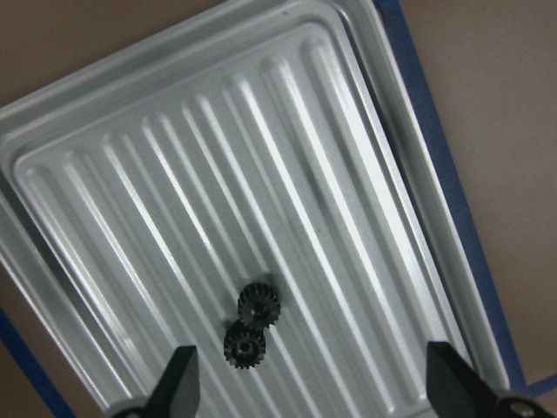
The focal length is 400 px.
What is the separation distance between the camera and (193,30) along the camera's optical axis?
0.177 m

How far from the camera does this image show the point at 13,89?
17.7 centimetres

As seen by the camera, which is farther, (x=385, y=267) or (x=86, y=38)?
(x=385, y=267)

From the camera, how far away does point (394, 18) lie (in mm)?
184

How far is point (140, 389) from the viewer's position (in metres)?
0.215

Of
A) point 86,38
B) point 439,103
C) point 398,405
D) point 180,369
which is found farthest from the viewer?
point 398,405

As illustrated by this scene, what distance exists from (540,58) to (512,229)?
0.284ft

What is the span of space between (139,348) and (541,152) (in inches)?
9.11

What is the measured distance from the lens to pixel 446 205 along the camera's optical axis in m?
0.204

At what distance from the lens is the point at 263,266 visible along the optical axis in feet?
0.673

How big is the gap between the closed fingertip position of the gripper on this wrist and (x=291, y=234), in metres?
0.062

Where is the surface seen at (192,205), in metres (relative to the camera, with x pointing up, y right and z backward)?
(0.003, -0.042, -0.195)

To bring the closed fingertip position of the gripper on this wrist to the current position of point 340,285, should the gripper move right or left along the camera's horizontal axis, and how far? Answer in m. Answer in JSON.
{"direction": "right", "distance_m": 0.020}

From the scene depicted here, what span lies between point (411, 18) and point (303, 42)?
0.051 meters

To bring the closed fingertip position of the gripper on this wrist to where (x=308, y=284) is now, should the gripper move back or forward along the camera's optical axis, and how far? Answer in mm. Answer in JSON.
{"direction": "forward", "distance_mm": 49}

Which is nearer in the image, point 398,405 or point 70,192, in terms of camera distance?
point 70,192

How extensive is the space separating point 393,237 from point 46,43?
0.184 meters

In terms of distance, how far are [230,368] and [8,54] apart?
18.3 centimetres

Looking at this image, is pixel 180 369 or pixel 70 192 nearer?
pixel 180 369

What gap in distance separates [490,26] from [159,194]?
17.5 centimetres

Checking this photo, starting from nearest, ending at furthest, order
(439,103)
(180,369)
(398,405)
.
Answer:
(180,369) < (439,103) < (398,405)

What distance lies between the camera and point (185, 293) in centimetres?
20.5

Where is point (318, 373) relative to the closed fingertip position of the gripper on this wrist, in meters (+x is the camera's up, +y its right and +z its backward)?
(-0.032, 0.009, -0.062)

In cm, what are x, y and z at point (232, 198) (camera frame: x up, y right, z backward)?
(0.6, -2.3, -19.6)

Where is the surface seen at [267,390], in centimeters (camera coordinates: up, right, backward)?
(-9.9, -0.7, -22.3)

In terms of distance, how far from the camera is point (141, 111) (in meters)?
0.183

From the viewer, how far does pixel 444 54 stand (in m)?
0.190
